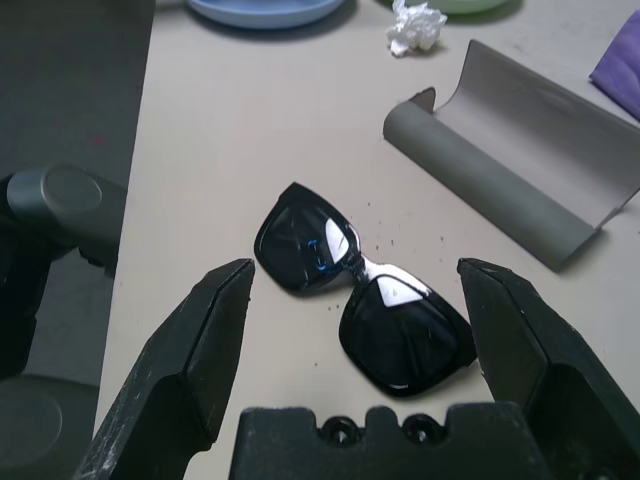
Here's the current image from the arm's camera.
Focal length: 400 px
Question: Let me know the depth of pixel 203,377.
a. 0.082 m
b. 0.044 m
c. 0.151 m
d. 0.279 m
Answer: a

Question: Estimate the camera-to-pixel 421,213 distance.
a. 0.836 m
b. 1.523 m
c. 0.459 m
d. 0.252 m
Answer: d

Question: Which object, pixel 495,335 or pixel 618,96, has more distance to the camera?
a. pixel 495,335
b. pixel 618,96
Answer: b

